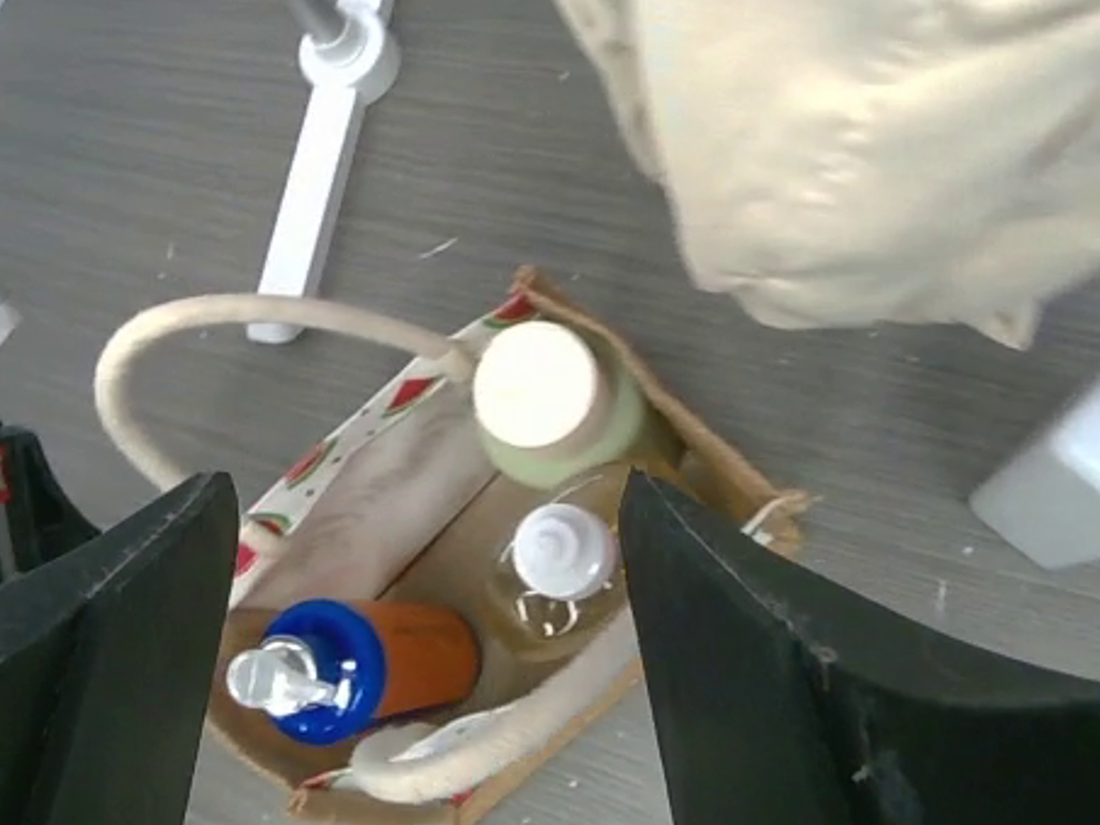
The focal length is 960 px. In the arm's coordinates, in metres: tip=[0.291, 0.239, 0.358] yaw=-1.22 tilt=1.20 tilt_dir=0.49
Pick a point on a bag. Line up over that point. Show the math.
Bag: at (380, 514)
Where the gripper would land: (679, 614)
Gap right in the picture ≈ -0.134 m
Gap up in the picture ≈ 0.048 m
Picture right, in the arm's axes = (cos(yaw), sin(yaw)) = (cos(-1.22), sin(-1.22)) = (0.344, -0.939)
Picture up, in the arm's axes = (-sin(yaw), cos(yaw)) = (0.939, 0.344)
Move = gap right * picture right + gap up * picture up = -0.134 * (0.344, -0.939) + 0.048 * (0.939, 0.344) = (-0.001, 0.142) m
New position = tip + move = (0.291, 0.239) + (-0.001, 0.142) = (0.290, 0.381) m
Distance to move = sqrt((-0.001)^2 + 0.142^2) = 0.142 m
Lined up already (within 0.02 m)? 0.142 >= 0.02, so no
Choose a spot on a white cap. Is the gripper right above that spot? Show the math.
White cap: at (563, 543)
Where the gripper would land: (679, 614)
Gap right in the picture ≈ -0.014 m
Gap up in the picture ≈ 0.011 m
Picture right, in the arm's axes = (cos(yaw), sin(yaw)) = (cos(-1.22), sin(-1.22)) = (0.344, -0.939)
Picture up, in the arm's axes = (-sin(yaw), cos(yaw)) = (0.939, 0.344)
Move = gap right * picture right + gap up * picture up = -0.014 * (0.344, -0.939) + 0.011 * (0.939, 0.344) = (0.006, 0.017) m
New position = tip + move = (0.291, 0.239) + (0.006, 0.017) = (0.297, 0.256) m
Distance to move = sqrt(0.006^2 + 0.017^2) = 0.018 m
Lined up (within 0.02 m)? 0.018 < 0.02, so yes
